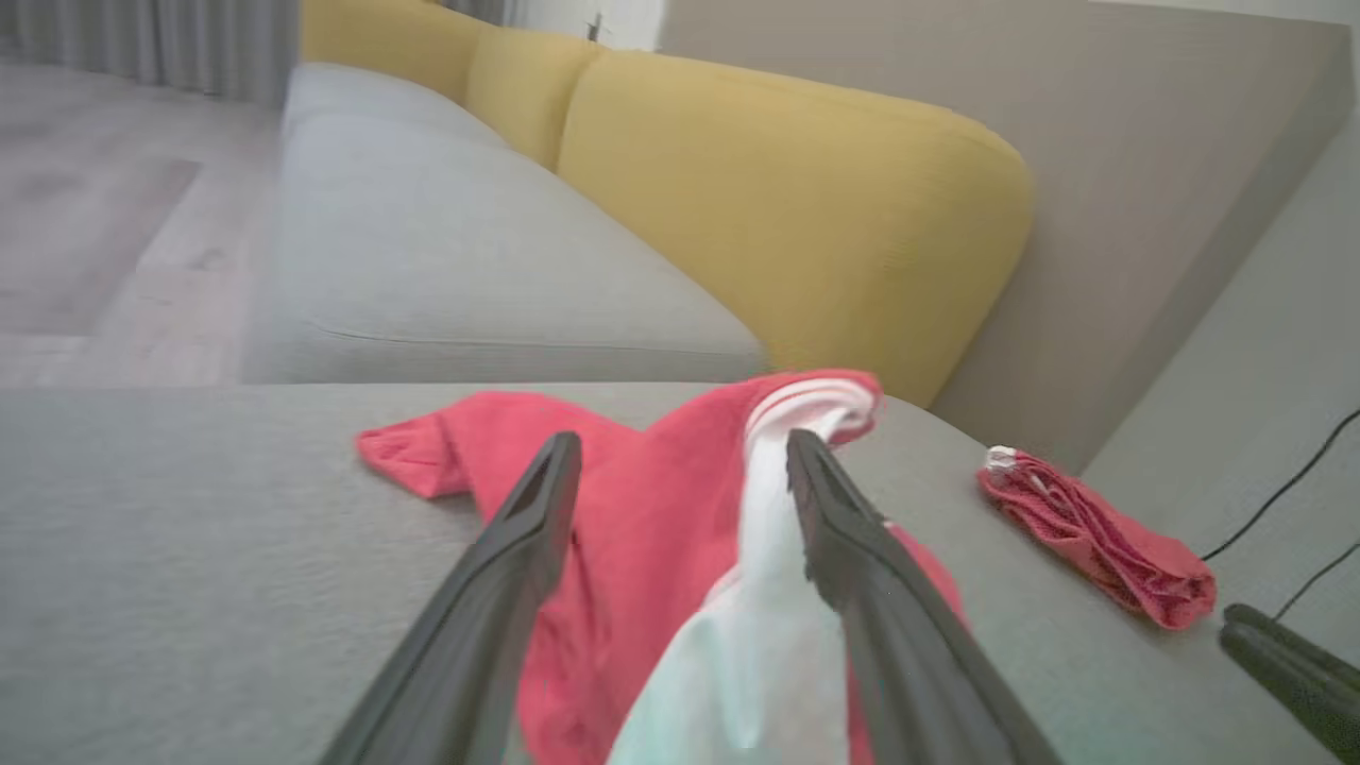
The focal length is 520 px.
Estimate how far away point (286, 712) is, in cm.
14.8
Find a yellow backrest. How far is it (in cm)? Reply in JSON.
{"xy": [829, 198], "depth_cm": 68.1}
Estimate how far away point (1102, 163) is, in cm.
66.9
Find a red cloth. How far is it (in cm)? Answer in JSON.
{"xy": [1140, 564], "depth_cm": 31.9}
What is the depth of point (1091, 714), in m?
0.266
